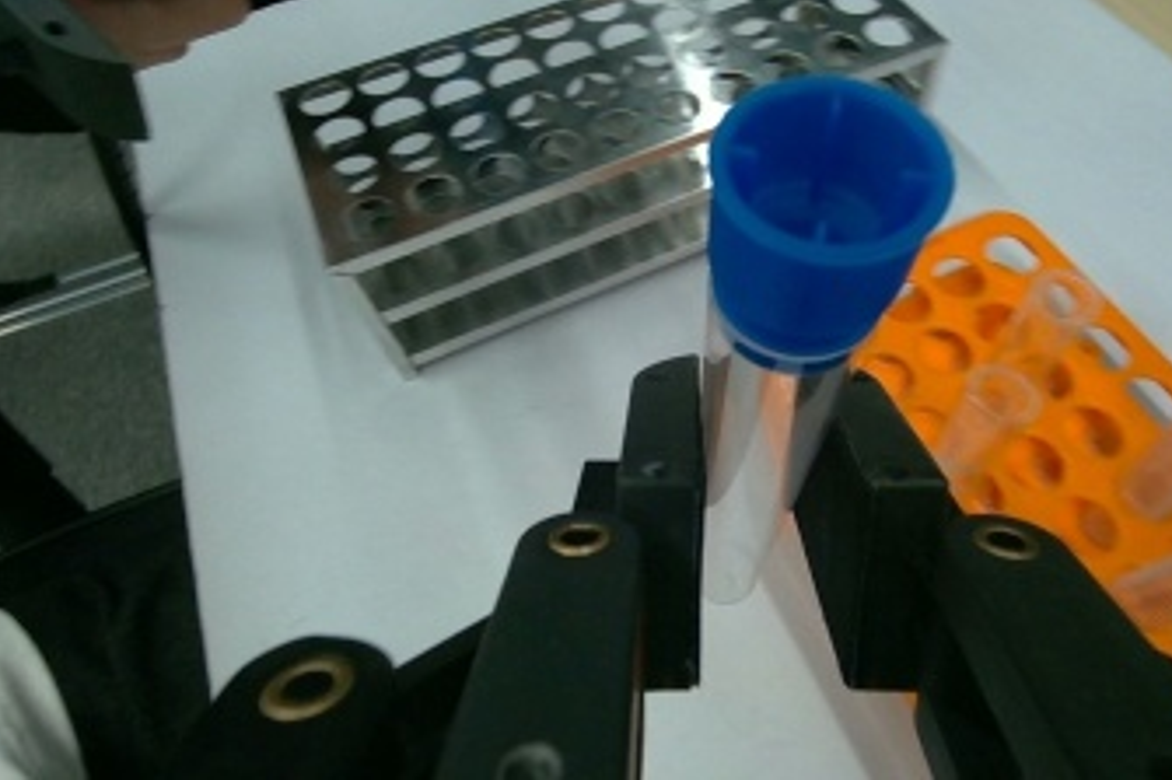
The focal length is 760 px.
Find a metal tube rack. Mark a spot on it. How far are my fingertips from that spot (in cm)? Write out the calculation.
Where the fingertips would meet: at (731, 404), depth ≈ 11.2 cm
Metal tube rack: at (498, 148), depth ≈ 27.3 cm
Forward = object depth - fingertip depth = 27.3 - 11.2 = 16.1 cm
Right of the fingertips ≈ -7.1 cm
Down from the fingertips ≈ -8.2 cm
Distance = √(forward² + right² + down²) = √(16.1² + (-7.1)² + (-8.2)²) = 19.4 cm
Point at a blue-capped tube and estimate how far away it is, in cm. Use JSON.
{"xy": [827, 159], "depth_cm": 6.0}
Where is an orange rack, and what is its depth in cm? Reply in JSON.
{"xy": [1117, 386], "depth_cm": 23.8}
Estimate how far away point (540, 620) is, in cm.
5.9
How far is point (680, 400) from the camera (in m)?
0.089
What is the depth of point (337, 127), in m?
0.282
